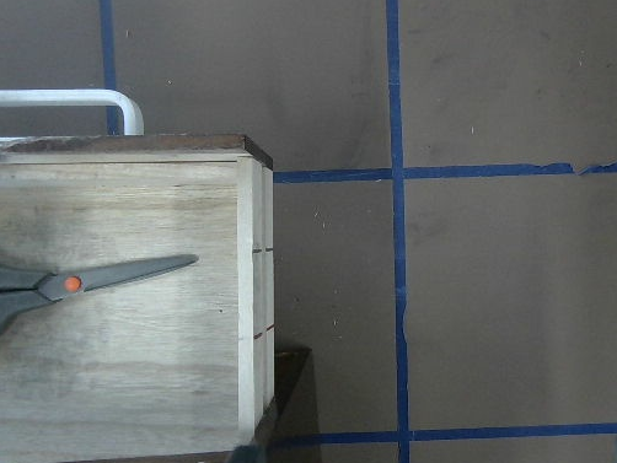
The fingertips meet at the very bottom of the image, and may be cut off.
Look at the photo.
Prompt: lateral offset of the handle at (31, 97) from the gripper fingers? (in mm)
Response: 235 mm to the left

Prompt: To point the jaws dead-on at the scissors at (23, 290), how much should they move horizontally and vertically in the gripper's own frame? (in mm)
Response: 258 mm to the left and 6 mm up

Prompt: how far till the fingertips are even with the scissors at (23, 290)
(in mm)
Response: 215 mm

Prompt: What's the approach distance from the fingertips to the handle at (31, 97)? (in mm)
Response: 199 mm

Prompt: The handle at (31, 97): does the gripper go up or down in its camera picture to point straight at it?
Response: up

